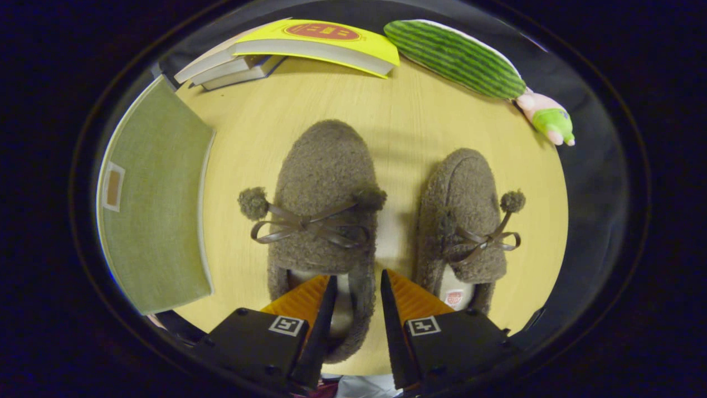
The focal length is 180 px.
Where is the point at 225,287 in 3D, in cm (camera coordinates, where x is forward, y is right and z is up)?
(15.9, -16.9, -13.1)

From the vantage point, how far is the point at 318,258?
105 mm

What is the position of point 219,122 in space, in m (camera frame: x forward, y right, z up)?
(0.207, -0.225, 0.146)

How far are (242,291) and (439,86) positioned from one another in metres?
0.473

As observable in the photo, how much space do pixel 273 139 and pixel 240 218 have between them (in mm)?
117

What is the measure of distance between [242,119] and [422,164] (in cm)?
26.8

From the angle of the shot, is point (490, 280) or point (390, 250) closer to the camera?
point (490, 280)

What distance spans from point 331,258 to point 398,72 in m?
0.342

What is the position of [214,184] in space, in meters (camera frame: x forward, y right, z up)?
(0.184, -0.185, 0.023)

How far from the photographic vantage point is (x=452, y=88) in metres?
0.230

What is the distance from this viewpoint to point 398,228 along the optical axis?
178mm

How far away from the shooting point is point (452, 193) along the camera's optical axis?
0.437ft

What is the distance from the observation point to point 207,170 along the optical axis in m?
0.189

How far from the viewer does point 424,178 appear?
0.628 ft

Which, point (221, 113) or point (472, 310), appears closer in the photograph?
point (472, 310)

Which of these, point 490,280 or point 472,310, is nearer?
point 472,310

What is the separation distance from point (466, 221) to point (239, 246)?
233mm

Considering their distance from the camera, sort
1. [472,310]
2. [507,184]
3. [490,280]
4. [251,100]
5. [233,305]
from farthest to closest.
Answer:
[251,100] → [507,184] → [233,305] → [490,280] → [472,310]

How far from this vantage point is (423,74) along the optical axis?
9.32 inches

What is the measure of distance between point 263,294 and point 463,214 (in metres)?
0.229

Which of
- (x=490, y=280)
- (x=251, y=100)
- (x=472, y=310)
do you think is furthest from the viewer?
(x=251, y=100)

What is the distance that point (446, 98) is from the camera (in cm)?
22.3

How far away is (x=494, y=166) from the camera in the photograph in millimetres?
198
